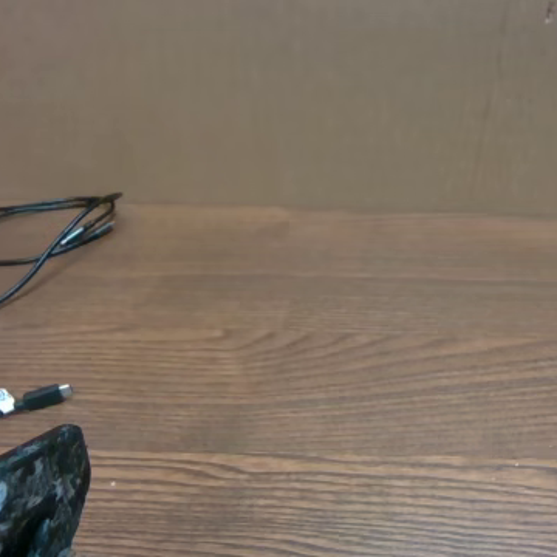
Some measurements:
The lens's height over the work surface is 24.4 cm.
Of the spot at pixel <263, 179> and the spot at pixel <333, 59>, the spot at pixel <333, 59> is higher.
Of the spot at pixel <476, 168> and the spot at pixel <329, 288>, the spot at pixel <329, 288> is lower.
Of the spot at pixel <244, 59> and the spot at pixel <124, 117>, the spot at pixel <124, 117> is lower.
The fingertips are 16.6 cm off the work surface.
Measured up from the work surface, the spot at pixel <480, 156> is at 6.9 cm.
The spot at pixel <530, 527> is 0.0 cm above the work surface.
